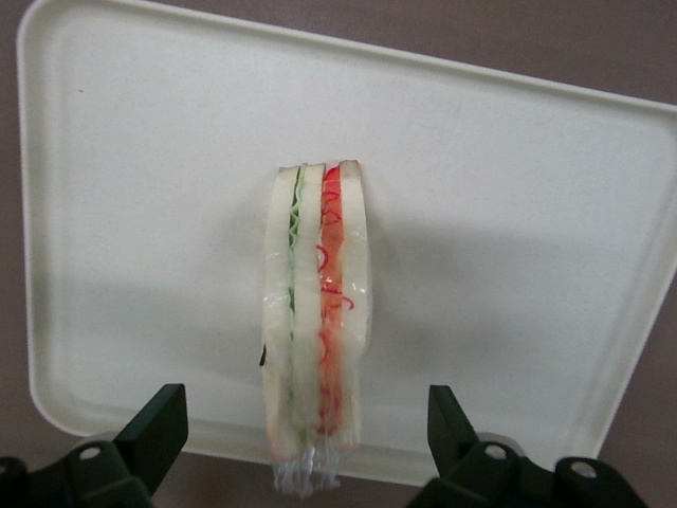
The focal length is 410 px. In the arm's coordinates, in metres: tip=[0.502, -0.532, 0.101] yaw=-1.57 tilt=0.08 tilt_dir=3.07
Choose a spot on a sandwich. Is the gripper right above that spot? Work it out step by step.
Sandwich: at (316, 318)
Where the gripper would land: (314, 365)
Error right in the image ≈ 0.002 m
Error up in the image ≈ 0.021 m
Image right, in the arm's axes = (cos(yaw), sin(yaw)) = (cos(-1.57), sin(-1.57)) = (0.001, -1.000)
Image up, in the arm's axes = (-sin(yaw), cos(yaw)) = (1.000, 0.001)
Move = error right * image right + error up * image up = 0.002 * (0.001, -1.000) + 0.021 * (1.000, 0.001) = (0.021, -0.002) m
Goal = tip + move = (0.502, -0.532) + (0.021, -0.002) = (0.523, -0.534) m
Distance to move = sqrt(0.021^2 + (-0.002)^2) = 0.021 m
Lined up (within 0.02 m)? 0.021 >= 0.02, so no
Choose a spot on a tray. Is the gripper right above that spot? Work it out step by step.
Tray: at (508, 212)
Where the gripper would land: (314, 365)
Error right in the image ≈ 0.112 m
Error up in the image ≈ 0.057 m
Image right, in the arm's axes = (cos(yaw), sin(yaw)) = (cos(-1.57), sin(-1.57)) = (0.001, -1.000)
Image up, in the arm's axes = (-sin(yaw), cos(yaw)) = (1.000, 0.001)
Move = error right * image right + error up * image up = 0.112 * (0.001, -1.000) + 0.057 * (1.000, 0.001) = (0.057, -0.112) m
Goal = tip + move = (0.502, -0.532) + (0.057, -0.112) = (0.559, -0.644) m
Distance to move = sqrt(0.057^2 + (-0.112)^2) = 0.126 m
Lined up (within 0.02 m)? 0.126 >= 0.02, so no
